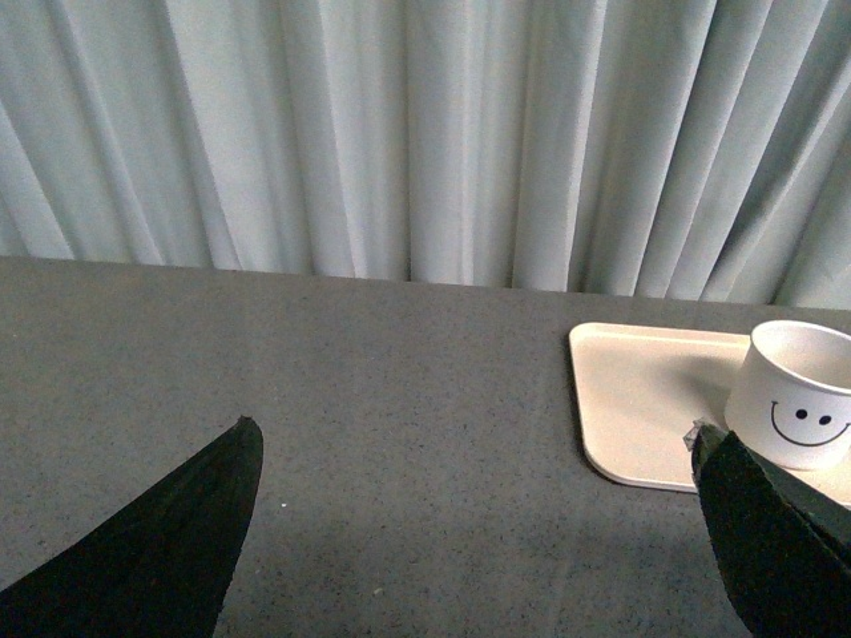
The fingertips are 23cm off the table.
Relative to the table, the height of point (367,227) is 7cm.
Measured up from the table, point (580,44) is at 28cm.
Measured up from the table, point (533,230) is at 8cm.
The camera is 30cm above the table.
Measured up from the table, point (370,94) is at 23cm.
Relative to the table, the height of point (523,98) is 23cm.
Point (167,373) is 0cm above the table.
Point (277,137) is 18cm above the table.
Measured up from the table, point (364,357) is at 0cm.
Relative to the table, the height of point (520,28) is 29cm.
